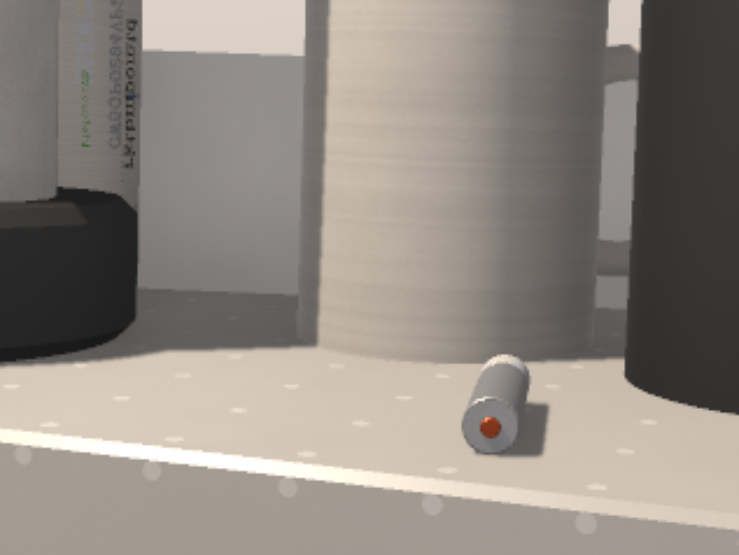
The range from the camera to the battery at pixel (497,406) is 25.1 cm.
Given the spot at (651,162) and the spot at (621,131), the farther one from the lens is the spot at (621,131).
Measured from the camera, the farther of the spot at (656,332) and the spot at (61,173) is the spot at (61,173).
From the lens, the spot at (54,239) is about 32.8 cm away.
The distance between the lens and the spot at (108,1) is 42.8 cm.
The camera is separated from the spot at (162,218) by 45.0 cm.
